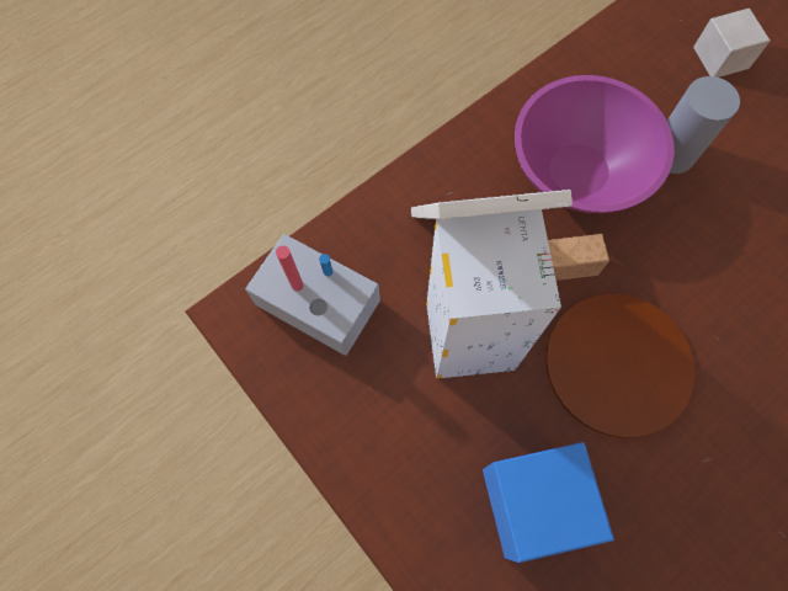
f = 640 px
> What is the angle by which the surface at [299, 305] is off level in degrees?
~0 degrees
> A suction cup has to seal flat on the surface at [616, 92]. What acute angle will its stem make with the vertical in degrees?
~68 degrees
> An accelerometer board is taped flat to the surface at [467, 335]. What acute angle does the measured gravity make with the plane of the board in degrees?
~0 degrees
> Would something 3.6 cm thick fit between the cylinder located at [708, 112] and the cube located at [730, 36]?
Yes
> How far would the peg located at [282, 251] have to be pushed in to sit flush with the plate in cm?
~5.3 cm
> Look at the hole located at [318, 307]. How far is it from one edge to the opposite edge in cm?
~1.1 cm
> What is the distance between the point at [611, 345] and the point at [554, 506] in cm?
~12.6 cm
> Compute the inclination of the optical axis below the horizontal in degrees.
~70 degrees
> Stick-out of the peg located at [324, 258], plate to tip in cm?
~2.1 cm
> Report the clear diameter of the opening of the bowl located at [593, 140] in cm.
~9.7 cm
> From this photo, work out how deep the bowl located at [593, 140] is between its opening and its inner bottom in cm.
~3.8 cm
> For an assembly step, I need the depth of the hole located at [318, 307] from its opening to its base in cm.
~0.6 cm
